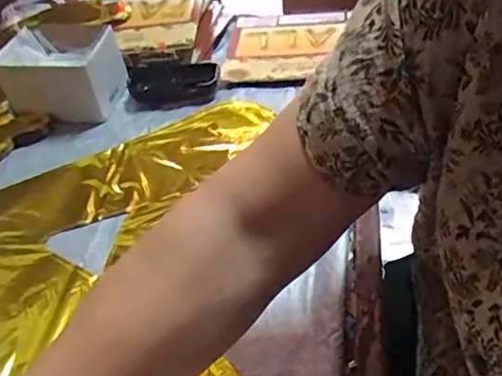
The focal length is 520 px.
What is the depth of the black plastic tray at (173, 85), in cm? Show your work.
Edges: (127, 85), (218, 85)
Real span ≈ 11.1 cm
Span in the image = 218 − 127 = 91 px
Depth = focal length × real span ÷ span in the image = 520 × 11.1 ÷ 91 = 63.4 cm
